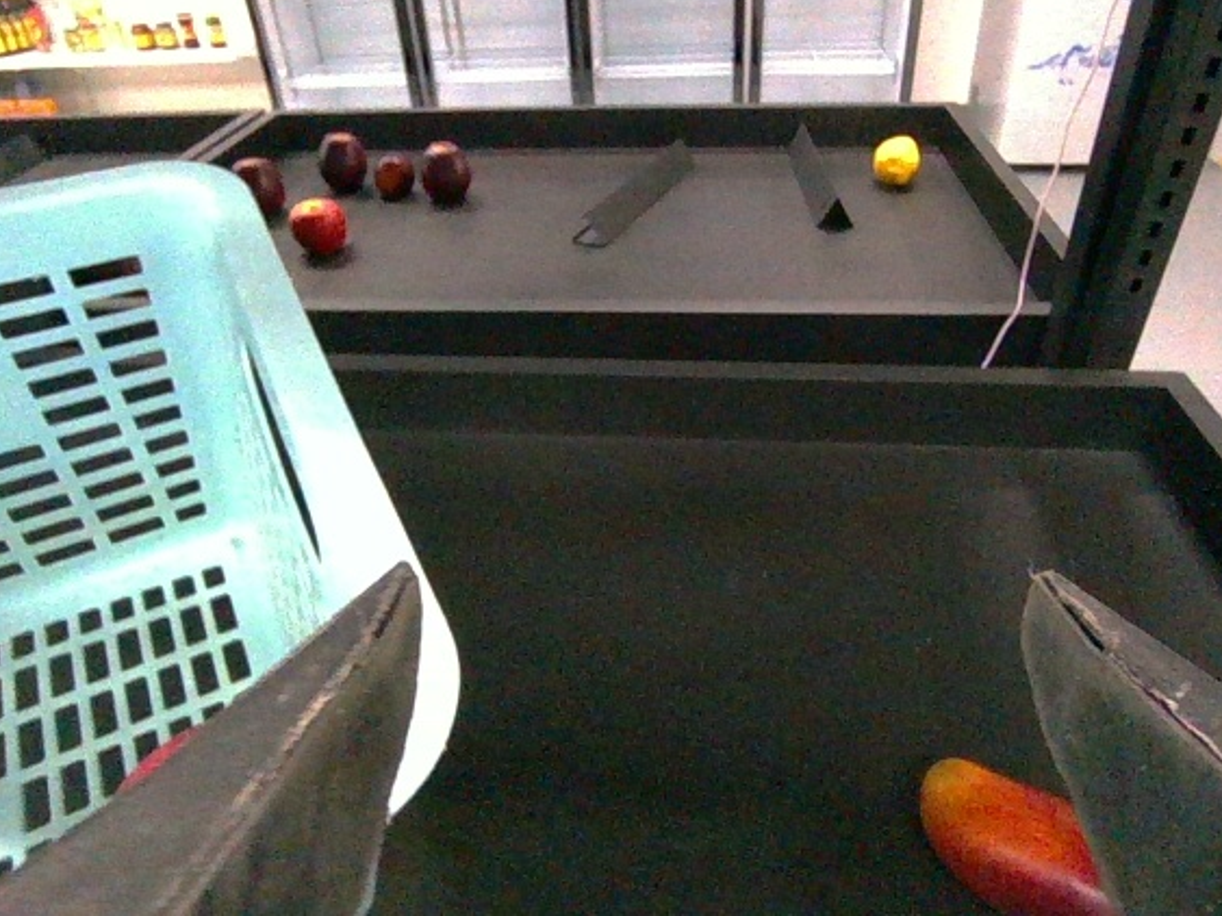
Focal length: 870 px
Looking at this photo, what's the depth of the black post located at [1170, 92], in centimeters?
Looks like 63.3 cm.
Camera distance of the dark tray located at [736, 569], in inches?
I'd say 26.1 in.
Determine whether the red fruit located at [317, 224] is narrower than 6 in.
yes
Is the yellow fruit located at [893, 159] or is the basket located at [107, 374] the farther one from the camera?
The more distant is the yellow fruit.
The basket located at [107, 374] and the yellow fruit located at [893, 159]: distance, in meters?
Around 1.125 m, point to point.
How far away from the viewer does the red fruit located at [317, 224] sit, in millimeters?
That's 1102 mm.
